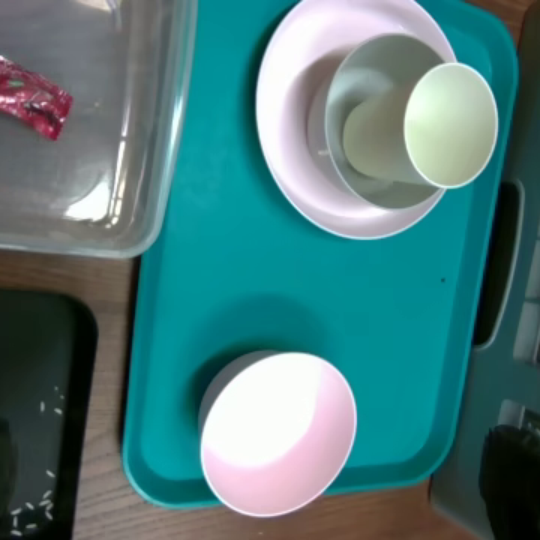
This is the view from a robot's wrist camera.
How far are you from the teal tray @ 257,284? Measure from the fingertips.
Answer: 27.5 centimeters
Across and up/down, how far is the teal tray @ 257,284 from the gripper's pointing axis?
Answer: right by 0.5 centimeters, down by 9.9 centimeters
